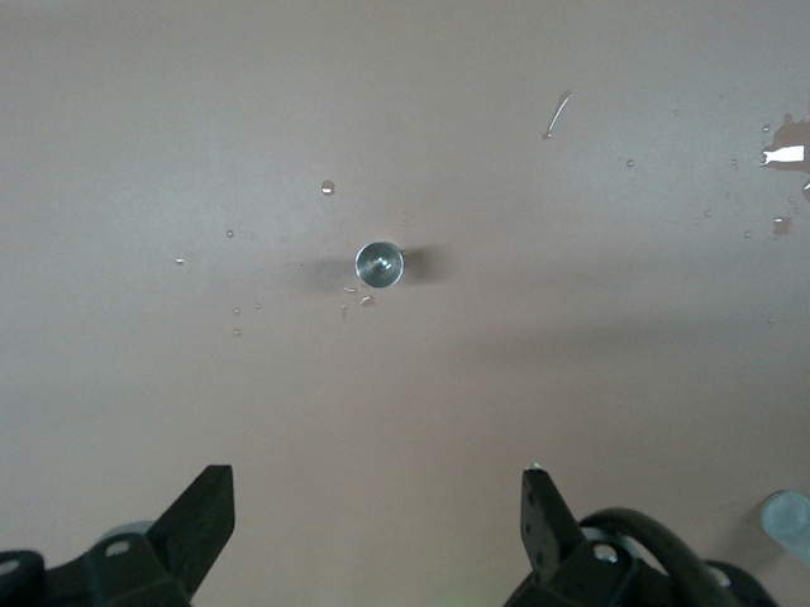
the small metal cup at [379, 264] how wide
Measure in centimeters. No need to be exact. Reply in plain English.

6 centimeters

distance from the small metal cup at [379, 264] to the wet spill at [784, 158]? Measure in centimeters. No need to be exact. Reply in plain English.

It comes to 52 centimeters.

